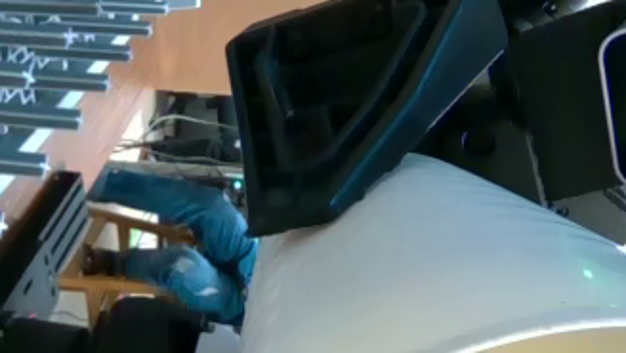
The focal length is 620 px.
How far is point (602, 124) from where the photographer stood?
17.0cm

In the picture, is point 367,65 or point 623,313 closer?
point 623,313

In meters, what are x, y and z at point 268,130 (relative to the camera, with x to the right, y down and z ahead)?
(-0.009, -0.009, 0.124)

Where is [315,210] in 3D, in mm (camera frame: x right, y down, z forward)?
(0, 6, 103)

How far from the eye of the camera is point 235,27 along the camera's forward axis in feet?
2.75

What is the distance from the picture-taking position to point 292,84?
5.49 inches

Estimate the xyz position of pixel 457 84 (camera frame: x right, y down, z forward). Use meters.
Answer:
(0.027, -0.018, 0.127)

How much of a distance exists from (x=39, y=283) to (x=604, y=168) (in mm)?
430

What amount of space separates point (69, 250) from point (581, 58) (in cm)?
48.4

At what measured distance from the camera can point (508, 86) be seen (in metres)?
0.17

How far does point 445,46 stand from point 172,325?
0.32 meters

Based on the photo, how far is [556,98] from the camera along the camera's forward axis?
0.17 metres

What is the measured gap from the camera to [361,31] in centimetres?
13.8

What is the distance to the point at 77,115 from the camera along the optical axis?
366 millimetres

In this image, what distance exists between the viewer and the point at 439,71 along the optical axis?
0.397 ft

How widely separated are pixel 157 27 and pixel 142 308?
1.760ft

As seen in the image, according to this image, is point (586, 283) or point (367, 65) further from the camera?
point (367, 65)

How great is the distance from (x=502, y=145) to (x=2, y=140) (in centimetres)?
34.5

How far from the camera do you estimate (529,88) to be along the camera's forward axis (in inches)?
6.89
